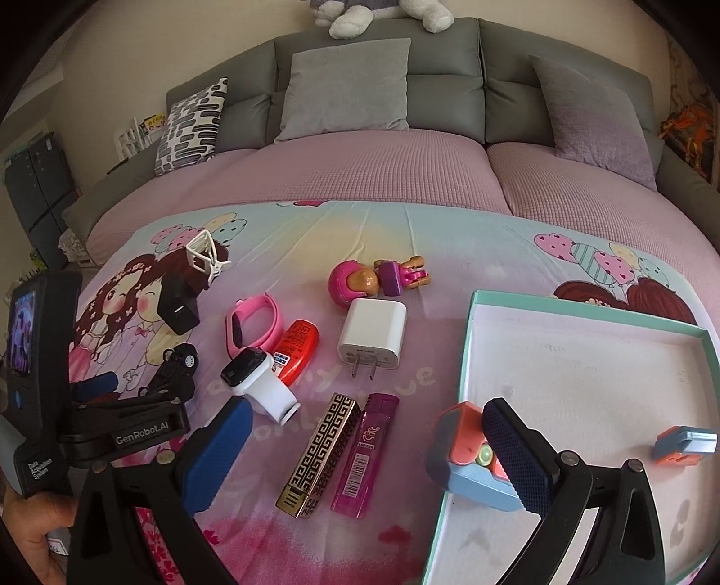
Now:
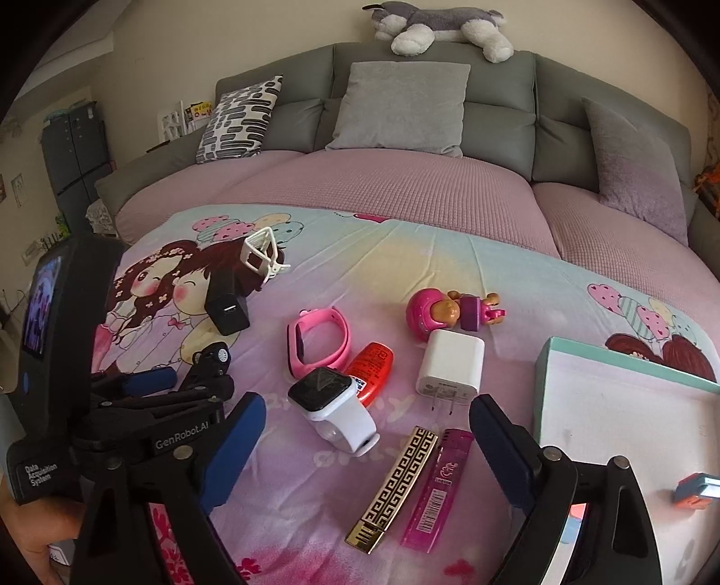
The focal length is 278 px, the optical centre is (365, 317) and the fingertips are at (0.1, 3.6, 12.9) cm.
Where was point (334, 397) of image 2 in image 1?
[250, 372]
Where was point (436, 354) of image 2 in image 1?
[352, 322]
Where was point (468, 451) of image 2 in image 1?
[393, 415]
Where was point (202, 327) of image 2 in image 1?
[162, 331]
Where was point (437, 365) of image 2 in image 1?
[352, 332]
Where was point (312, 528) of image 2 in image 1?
[255, 497]
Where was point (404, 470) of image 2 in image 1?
[324, 436]
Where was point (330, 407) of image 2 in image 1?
[248, 381]
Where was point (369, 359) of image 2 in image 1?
[293, 335]
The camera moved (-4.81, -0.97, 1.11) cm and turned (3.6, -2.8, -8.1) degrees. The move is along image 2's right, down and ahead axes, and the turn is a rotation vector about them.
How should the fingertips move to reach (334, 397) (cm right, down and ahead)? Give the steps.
In image 1: (250, 372)
Lens distortion: too large to triangulate
Depth ≈ 14.0 cm
Right of the camera ≈ -1.6 cm
Down from the camera ≈ 4.2 cm
Offset = (right, down, depth) - fingertips = (-1.6, 4.2, 14.0) - (0.1, 3.6, 12.9) = (-1.7, 0.6, 1.1) cm
Is that point where the fingertips would close? maybe
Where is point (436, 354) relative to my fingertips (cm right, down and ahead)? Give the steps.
In image 1: (352, 322)
Lens distortion: small
Corrected for the turn = (352, 322) rotated by (-3.6, 2.8, 8.1) degrees = (364, 339)
Disparity in x = 364 - 436 = -72 px
Pixels from centre = 364 - 365 = -1 px
Depth = (focal length * move right - pixels from centre * move ahead) / disparity = (278 * (-4.81) - (-1) * 1.11) / (-72) = (-1337.18 - (-1.11)) / (-72) = -1336.07 / (-72) = 18.6 cm
Right of the camera ≈ 4.9 cm
Down from the camera ≈ 2.5 cm
Offset = (right, down, depth) - fingertips = (4.9, 2.5, 18.6) - (0.1, 3.6, 12.9) = (4.8, -1.1, 5.7) cm
Is that point where the fingertips would close? no
